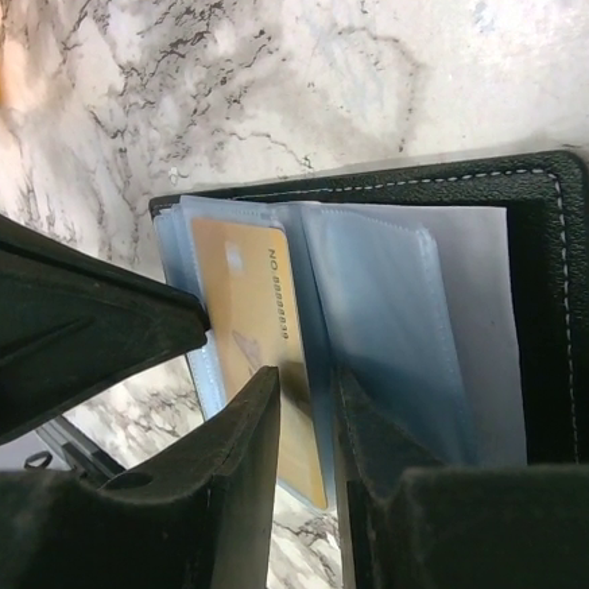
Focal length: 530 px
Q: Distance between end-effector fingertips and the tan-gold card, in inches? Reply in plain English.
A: About 1.4 inches from the tan-gold card.
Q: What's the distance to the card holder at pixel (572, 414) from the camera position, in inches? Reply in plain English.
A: About 3.8 inches from the camera.
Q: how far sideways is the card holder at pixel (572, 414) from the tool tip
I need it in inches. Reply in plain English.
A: 2.0 inches to the right, roughly.
